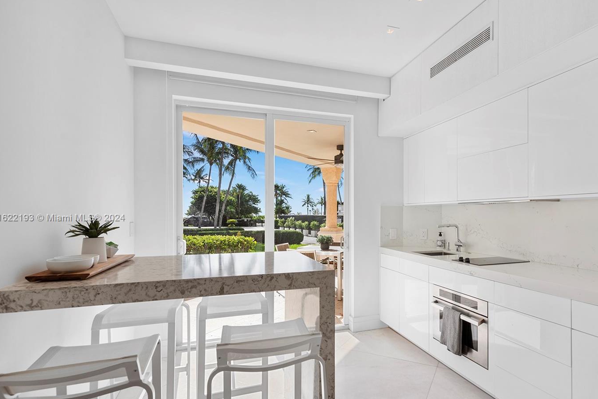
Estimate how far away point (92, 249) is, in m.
1.614
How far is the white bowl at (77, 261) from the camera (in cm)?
142.7
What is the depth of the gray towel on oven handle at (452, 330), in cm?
251.8
